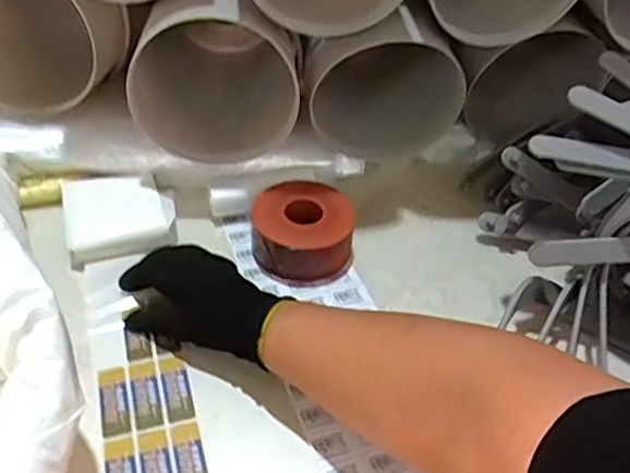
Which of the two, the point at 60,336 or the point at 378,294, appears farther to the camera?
the point at 378,294

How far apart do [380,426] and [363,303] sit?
0.619 feet

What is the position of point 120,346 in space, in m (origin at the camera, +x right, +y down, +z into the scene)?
(-0.163, 0.092, 0.520)

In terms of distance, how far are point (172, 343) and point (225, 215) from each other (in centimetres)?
16.1

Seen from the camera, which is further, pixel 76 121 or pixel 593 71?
pixel 76 121

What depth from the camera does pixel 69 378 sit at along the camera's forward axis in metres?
0.375

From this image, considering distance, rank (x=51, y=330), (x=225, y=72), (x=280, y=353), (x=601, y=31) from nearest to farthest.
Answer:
(x=51, y=330), (x=280, y=353), (x=601, y=31), (x=225, y=72)

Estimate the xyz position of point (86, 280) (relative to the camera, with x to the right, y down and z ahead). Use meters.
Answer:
(-0.211, 0.041, 0.573)

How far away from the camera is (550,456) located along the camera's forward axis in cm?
28.1

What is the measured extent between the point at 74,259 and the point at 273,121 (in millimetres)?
297

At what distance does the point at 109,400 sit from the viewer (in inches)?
18.98

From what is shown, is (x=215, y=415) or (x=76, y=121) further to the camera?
(x=76, y=121)

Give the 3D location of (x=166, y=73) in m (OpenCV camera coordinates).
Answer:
(-0.188, -0.205, 0.782)

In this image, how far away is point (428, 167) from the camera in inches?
29.23

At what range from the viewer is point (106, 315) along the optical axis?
55.1cm

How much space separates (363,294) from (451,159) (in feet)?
0.815

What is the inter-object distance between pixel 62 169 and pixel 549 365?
0.509m

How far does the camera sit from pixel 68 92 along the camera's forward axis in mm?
719

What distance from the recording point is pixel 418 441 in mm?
381

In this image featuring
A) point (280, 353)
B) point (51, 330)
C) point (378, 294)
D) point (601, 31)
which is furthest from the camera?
point (601, 31)

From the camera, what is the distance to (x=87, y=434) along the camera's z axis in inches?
18.16

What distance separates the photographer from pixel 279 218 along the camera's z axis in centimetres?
58.9

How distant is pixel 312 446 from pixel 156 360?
0.148 metres
